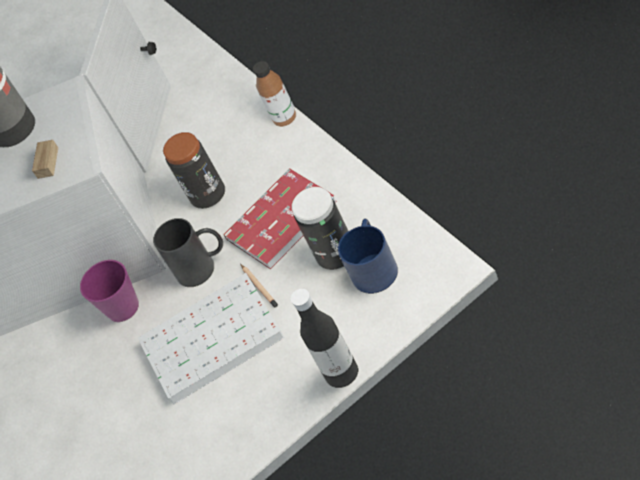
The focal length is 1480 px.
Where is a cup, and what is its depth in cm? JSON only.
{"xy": [110, 290], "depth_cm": 271.3}
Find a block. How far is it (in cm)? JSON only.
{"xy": [45, 159], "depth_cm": 253.6}
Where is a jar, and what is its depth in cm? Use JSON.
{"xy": [320, 225], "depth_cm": 251.0}
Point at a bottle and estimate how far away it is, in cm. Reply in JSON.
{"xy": [274, 95], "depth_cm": 279.1}
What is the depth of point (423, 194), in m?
3.890
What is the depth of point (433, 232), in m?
2.600
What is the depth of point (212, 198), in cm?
277.0
